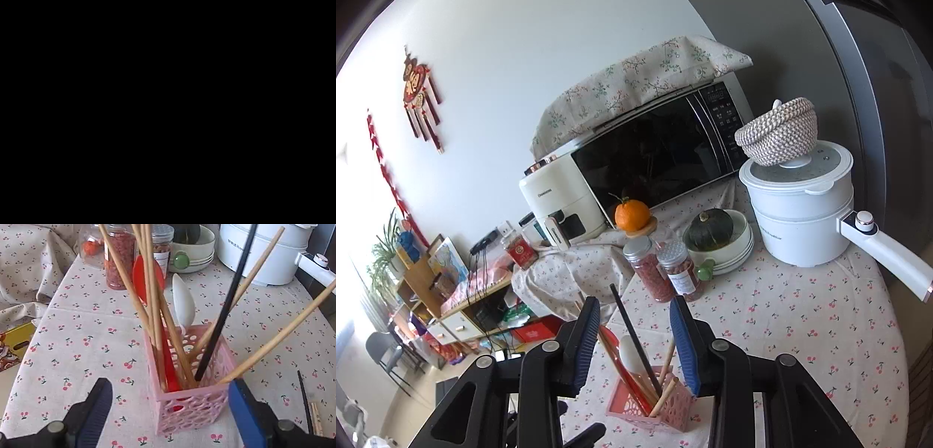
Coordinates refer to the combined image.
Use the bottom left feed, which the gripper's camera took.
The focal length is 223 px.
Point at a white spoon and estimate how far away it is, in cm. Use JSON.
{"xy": [184, 303], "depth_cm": 19.8}
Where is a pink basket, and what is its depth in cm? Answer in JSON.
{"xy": [190, 406], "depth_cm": 19.1}
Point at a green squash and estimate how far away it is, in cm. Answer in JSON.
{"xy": [183, 229], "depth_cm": 43.1}
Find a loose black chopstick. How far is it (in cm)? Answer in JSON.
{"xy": [306, 405], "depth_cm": 26.5}
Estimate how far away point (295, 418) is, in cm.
25.3
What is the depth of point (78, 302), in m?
0.374
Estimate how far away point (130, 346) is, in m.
0.320
